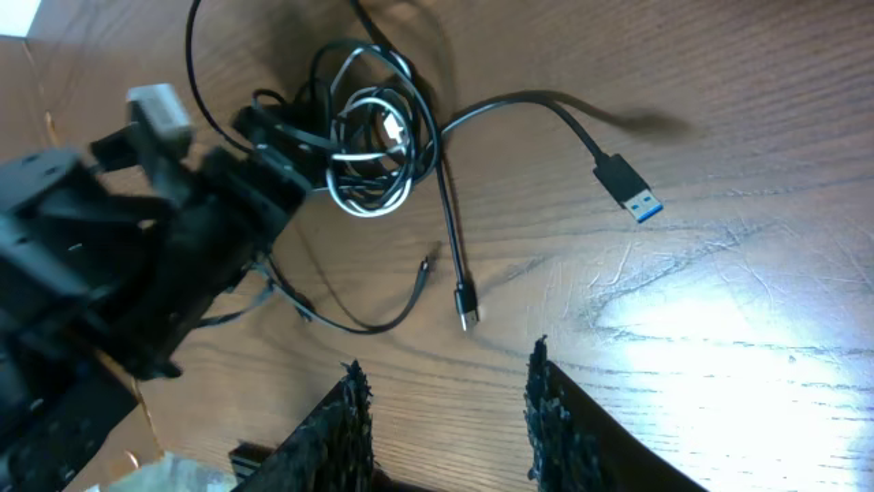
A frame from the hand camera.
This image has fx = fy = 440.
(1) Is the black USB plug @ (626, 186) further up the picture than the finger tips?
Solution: yes
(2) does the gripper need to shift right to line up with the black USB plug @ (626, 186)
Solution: yes
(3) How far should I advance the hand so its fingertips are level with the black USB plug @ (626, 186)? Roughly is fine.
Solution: 0.16 metres
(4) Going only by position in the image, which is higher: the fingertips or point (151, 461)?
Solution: the fingertips
